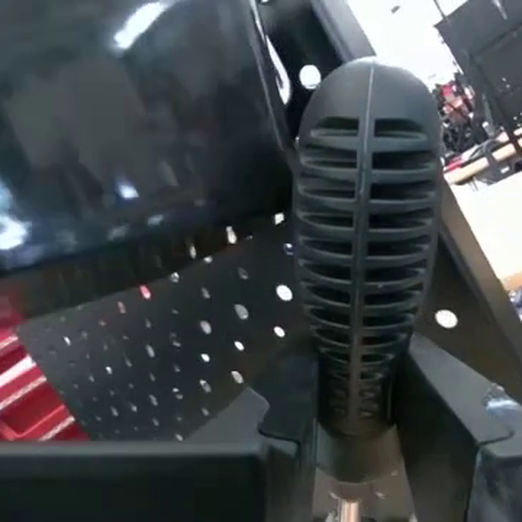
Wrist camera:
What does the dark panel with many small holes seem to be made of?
Metal or hard plastic
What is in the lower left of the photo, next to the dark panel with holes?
A red object is next to the panel with holes.
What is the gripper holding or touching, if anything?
It seems to be holding a black, rounded object with ridges and slots.
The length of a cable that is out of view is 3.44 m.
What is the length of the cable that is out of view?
The cable is 3.44 m long.
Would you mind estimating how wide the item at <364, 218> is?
24 mm
